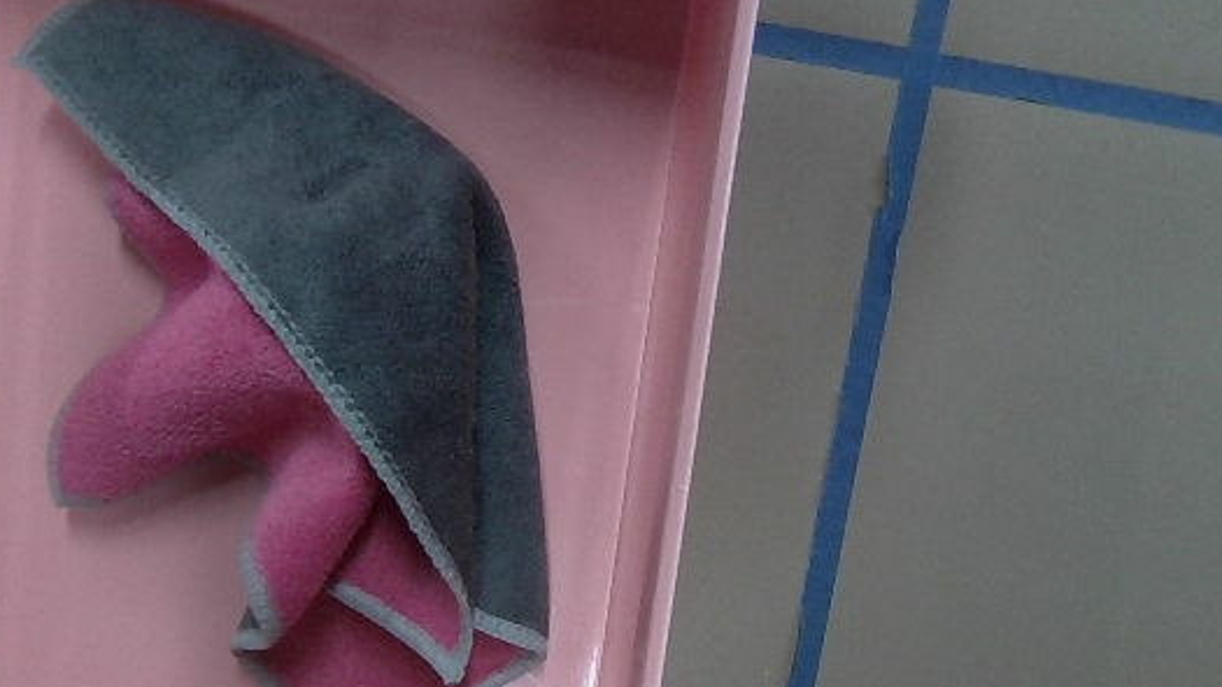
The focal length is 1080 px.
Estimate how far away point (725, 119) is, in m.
0.242
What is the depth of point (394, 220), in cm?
31.2
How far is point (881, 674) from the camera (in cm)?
36.1
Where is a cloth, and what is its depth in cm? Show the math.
Position in the image: (322, 257)
Edge pixels: (73, 394), (526, 362)
Size in pixels = sqrt((526 - 73)**2 + (394 - 362)**2) = 454 px
Physical size ~ 13.6 cm
Distance from the camera = focal length * physical size / size in pixels = 1080 * 13.6 / 454 = 32.4 cm
